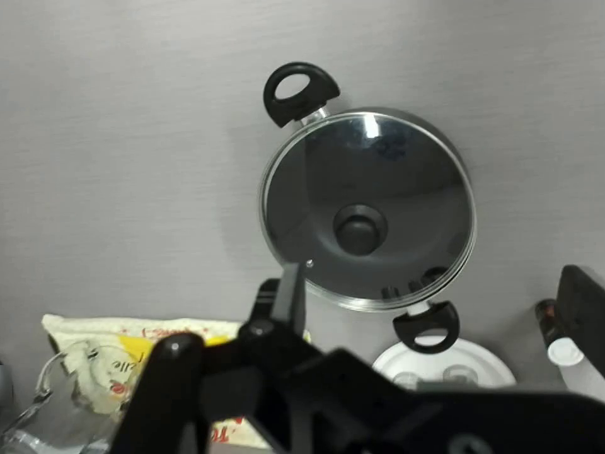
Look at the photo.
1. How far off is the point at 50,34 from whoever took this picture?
0.661 m
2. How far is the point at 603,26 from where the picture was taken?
0.466 m
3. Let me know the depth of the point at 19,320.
0.931 m
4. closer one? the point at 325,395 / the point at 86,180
the point at 325,395
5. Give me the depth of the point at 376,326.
0.710 m
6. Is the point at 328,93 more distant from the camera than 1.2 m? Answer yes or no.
no
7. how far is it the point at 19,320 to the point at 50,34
0.550 m
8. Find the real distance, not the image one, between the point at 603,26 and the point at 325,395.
0.550 m
